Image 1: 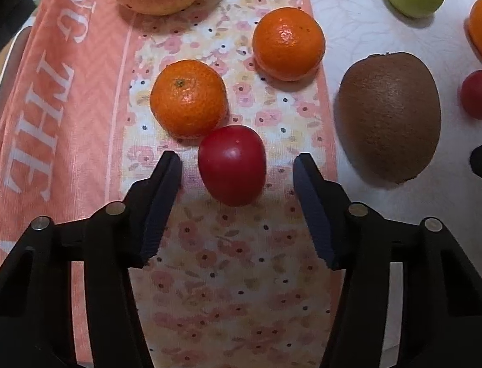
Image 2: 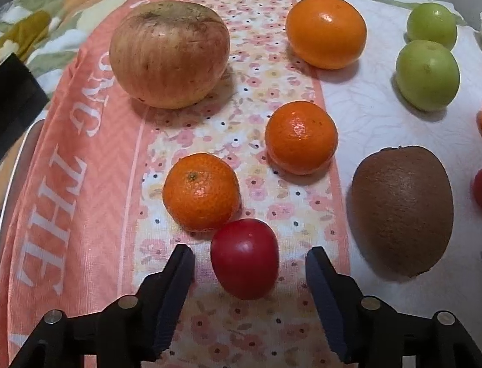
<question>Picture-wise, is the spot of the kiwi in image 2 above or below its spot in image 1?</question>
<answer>below</answer>
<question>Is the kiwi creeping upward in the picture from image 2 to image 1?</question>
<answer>yes</answer>
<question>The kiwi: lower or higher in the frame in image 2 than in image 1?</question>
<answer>lower</answer>
